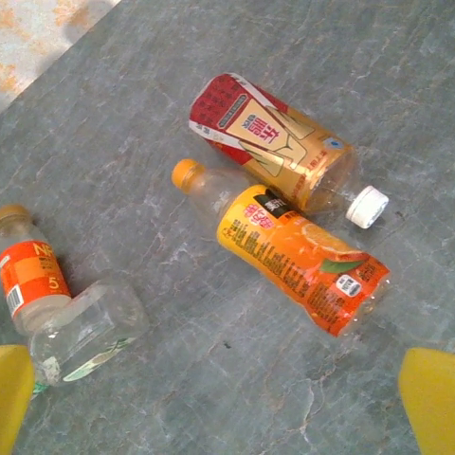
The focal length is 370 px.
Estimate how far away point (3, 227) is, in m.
0.423
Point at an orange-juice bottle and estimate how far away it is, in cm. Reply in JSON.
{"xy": [297, 256], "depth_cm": 26.6}
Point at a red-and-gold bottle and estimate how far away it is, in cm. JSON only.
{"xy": [273, 142], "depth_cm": 29.3}
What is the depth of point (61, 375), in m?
0.333
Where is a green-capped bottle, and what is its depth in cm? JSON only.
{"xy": [88, 327], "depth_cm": 32.0}
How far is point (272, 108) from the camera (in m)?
0.303
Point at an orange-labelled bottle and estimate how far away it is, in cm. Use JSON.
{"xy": [27, 280], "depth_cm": 36.5}
